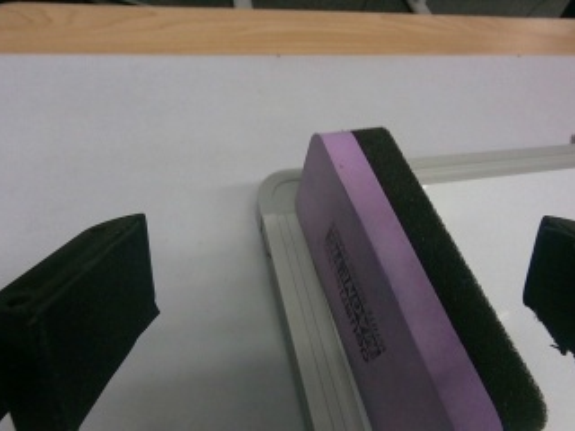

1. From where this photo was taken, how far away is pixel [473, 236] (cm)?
18.4
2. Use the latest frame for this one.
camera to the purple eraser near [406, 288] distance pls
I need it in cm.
10.7
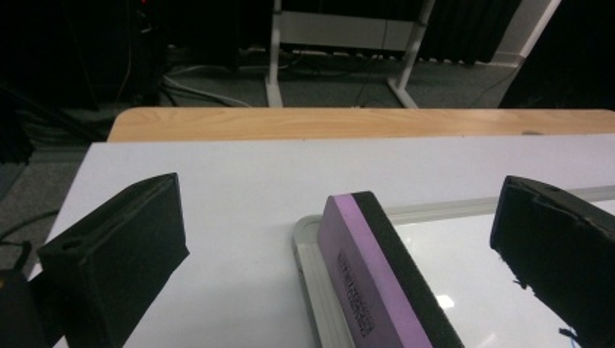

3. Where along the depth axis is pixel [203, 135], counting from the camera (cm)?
35.0
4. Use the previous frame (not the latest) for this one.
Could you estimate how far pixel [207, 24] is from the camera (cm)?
31.3
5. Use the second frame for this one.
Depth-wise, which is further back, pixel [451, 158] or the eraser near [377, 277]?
pixel [451, 158]
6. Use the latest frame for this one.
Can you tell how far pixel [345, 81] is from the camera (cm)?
190.4
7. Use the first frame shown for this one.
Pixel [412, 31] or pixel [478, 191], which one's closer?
pixel [478, 191]
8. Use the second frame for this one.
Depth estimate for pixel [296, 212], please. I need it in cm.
25.6
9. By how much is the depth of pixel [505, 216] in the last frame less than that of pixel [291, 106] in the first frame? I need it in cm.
15.0
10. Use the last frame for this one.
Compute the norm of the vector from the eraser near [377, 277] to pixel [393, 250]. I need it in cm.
2.0
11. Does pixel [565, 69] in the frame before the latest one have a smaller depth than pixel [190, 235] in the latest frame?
Nope
